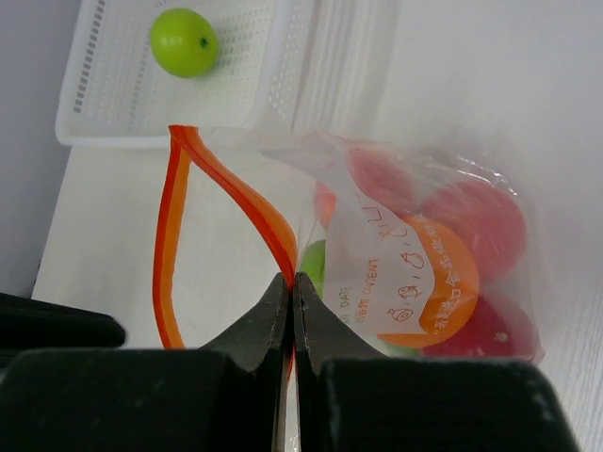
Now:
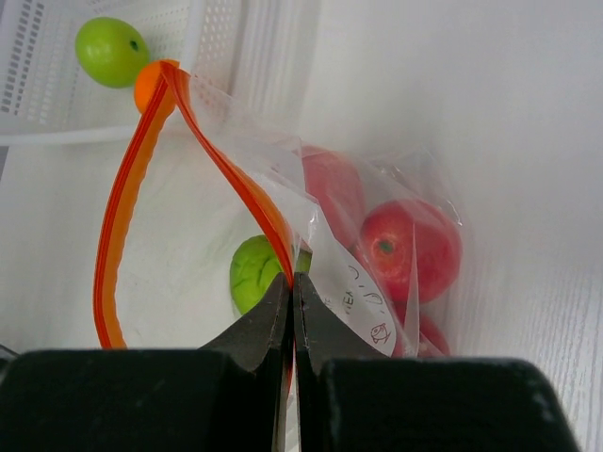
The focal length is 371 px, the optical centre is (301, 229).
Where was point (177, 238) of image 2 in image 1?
[240, 244]
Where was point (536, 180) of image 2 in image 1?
out of view
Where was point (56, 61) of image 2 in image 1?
[123, 62]
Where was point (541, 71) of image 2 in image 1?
out of view
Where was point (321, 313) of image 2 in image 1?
on the gripper
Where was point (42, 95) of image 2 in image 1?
[110, 96]
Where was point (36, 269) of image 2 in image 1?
[98, 264]
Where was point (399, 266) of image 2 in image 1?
moved
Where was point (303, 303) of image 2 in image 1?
on the gripper
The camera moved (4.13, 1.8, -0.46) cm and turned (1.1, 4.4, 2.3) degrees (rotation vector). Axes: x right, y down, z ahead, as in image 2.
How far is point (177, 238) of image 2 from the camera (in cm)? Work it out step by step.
In image 1: (240, 244)
Lens distortion: small
Corrected for the turn = (240, 244) rotated by (-1.1, -4.4, -2.3) degrees = (211, 254)
Parallax in x = 211 - 177 = 34 px
Pixels from centre = 211 - 301 = -90 px
Depth = (focal length * move right - pixels from centre * move ahead) / parallax = (371 * 4.13 - (-90) * (-0.46)) / 34 = (1532.23 - 41.4) / 34 = 1490.83 / 34 = 43.8 cm
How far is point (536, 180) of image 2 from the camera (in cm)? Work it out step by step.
In image 1: out of view, so can't triangulate
Depth ≈ 28.0 cm
